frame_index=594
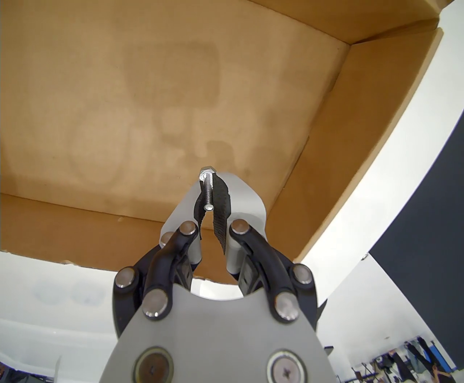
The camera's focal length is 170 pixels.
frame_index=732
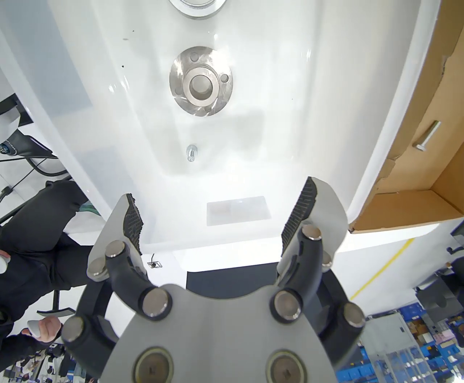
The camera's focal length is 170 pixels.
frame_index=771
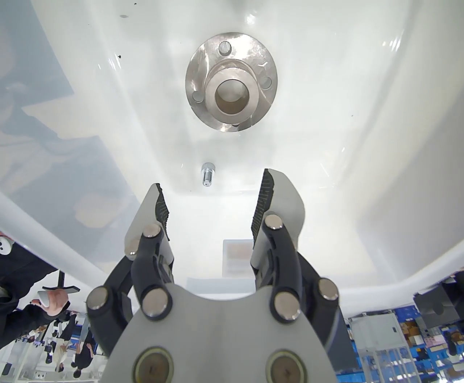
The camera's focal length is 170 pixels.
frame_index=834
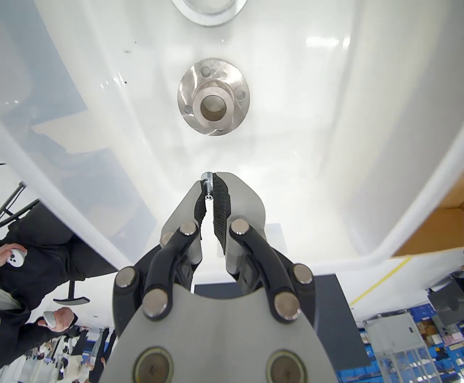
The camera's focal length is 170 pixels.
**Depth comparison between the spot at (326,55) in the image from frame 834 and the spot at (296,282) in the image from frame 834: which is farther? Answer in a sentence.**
That's the spot at (326,55) in the image from frame 834.

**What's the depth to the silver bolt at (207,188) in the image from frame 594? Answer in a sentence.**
It's about 125 millimeters away.

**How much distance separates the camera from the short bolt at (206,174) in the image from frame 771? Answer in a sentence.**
I'd estimate 150 millimeters.

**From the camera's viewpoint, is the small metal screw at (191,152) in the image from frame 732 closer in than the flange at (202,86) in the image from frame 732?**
no

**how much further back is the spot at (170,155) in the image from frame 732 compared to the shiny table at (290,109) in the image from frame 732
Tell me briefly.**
27 millimeters.

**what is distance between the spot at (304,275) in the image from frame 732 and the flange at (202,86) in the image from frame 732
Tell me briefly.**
About 147 millimeters, straight-line.

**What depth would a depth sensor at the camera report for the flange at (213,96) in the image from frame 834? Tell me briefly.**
Roughly 120 millimeters from the viewpoint.

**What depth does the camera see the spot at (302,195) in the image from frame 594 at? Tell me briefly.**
Depth: 145 millimeters.

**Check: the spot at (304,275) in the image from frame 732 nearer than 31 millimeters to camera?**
no

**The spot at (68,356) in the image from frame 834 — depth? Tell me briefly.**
Roughly 3594 millimeters from the viewpoint.

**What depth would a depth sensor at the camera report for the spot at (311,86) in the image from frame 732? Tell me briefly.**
Around 163 millimeters.

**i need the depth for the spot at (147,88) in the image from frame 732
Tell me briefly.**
Looks like 157 millimeters.

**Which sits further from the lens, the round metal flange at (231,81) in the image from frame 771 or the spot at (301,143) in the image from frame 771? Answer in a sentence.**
The spot at (301,143) in the image from frame 771 sits farther back.

